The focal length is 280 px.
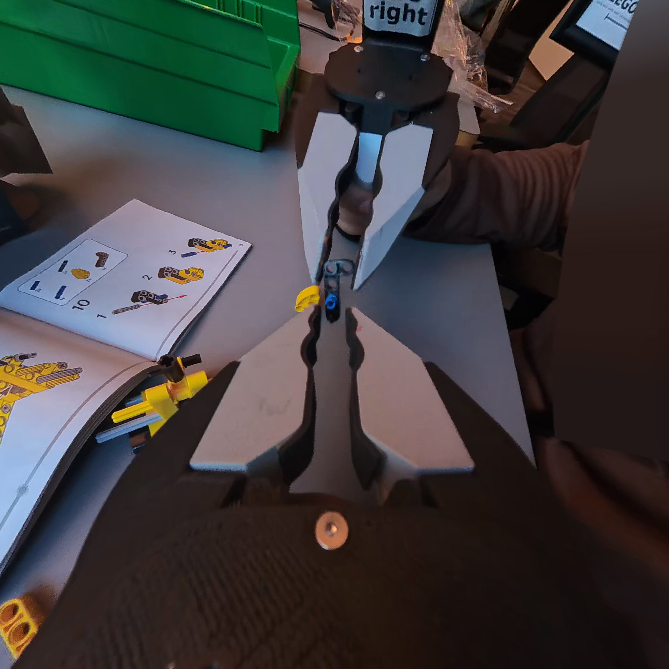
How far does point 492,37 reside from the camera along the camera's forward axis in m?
1.68

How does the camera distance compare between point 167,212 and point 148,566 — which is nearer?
point 148,566

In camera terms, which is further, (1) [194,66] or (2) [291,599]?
(1) [194,66]

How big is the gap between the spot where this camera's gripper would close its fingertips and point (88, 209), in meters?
0.21

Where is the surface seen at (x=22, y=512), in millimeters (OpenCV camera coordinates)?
(-118, 67, 106)

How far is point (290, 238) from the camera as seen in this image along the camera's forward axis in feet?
0.82

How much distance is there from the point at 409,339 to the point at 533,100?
127.5cm

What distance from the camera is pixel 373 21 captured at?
0.16 m

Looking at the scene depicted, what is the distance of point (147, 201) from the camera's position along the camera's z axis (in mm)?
234

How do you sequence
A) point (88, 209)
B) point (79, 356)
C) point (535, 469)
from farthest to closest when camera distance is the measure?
point (88, 209)
point (79, 356)
point (535, 469)

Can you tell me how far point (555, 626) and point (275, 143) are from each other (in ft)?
1.33

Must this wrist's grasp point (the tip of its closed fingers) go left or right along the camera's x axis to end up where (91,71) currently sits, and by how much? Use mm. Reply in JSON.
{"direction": "left", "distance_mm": 222}

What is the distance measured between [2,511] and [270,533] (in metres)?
0.13

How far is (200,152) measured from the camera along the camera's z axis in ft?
0.94

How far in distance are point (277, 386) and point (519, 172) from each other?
0.32 meters

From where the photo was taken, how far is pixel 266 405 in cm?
7.9

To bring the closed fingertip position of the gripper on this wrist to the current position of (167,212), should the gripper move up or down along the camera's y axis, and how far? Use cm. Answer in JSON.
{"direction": "up", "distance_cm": 8.5}

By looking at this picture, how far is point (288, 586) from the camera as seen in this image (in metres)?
0.04

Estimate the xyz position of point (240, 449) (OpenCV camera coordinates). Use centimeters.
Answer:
(-2.3, 2.8, 6.7)

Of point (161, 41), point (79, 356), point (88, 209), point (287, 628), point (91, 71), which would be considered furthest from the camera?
point (91, 71)

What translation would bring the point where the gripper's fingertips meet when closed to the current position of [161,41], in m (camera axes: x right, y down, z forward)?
(-0.145, -0.231, 0.083)

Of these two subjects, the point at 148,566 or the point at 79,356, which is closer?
the point at 148,566

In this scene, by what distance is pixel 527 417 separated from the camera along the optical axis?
21.8 cm

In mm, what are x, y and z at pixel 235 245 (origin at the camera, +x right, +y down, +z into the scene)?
(-81, -72, 227)

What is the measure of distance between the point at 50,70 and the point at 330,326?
1.164 feet

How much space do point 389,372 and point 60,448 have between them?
0.445 feet

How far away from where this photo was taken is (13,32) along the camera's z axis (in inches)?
9.35
